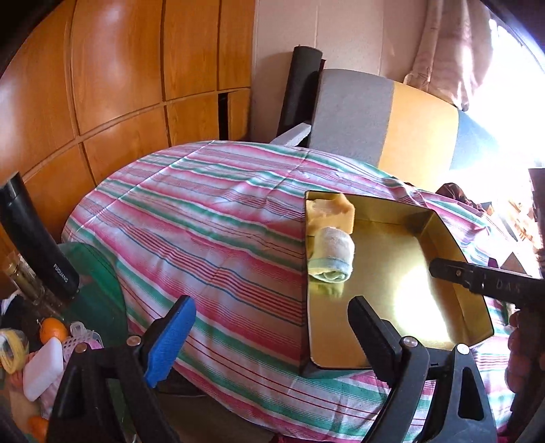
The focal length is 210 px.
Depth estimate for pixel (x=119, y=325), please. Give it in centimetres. It's roughly 20.7 cm from the lens.
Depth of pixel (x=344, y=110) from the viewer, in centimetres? Pixel (x=344, y=110) sits about 84.1 cm away.
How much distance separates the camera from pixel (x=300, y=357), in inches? Close to 7.6 in.
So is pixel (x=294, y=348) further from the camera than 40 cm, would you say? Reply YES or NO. NO
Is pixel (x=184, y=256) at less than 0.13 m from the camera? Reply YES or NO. NO
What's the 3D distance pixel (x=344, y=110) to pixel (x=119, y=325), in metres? The distance is about 1.127 m.
